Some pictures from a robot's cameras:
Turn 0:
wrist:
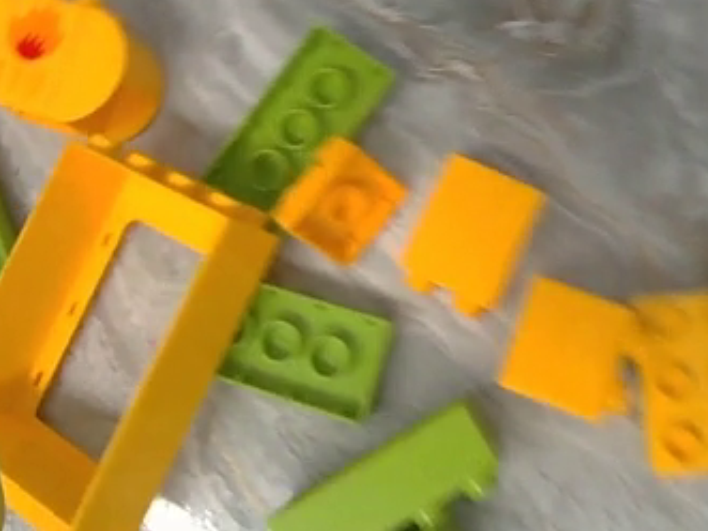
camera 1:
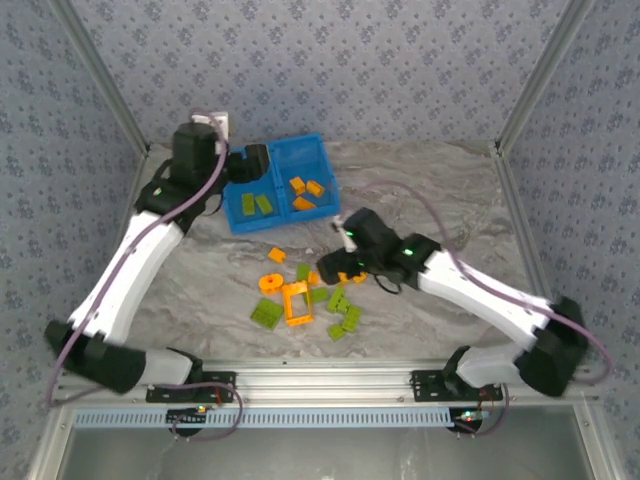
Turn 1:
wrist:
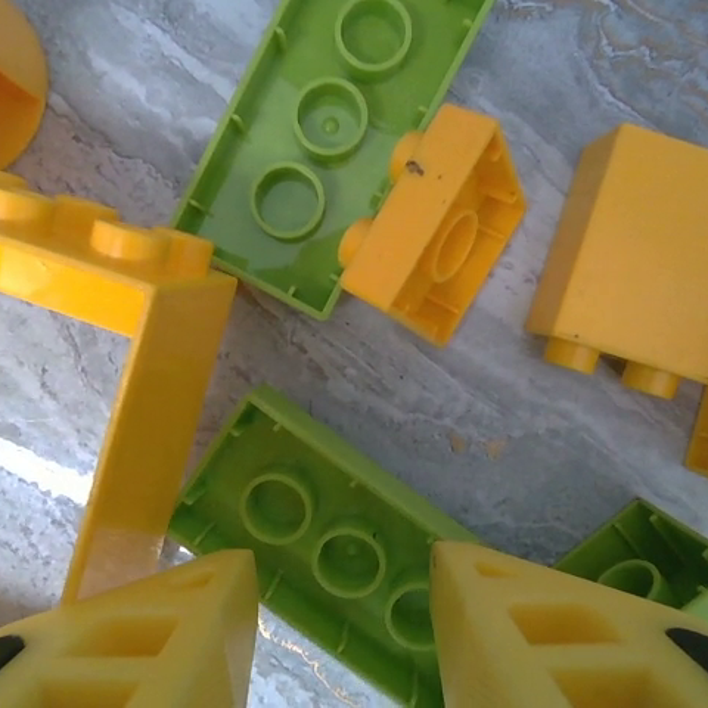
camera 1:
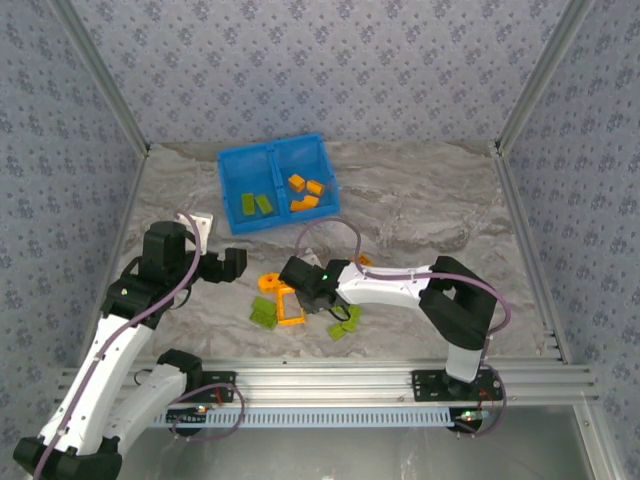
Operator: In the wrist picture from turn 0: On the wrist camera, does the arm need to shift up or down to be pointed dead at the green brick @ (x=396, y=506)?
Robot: down
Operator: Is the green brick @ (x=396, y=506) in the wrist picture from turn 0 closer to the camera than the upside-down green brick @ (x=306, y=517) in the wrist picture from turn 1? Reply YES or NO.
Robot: NO
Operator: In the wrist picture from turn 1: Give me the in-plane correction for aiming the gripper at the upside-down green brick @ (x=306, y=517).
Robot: left: 0.6 centimetres, up: 0.4 centimetres
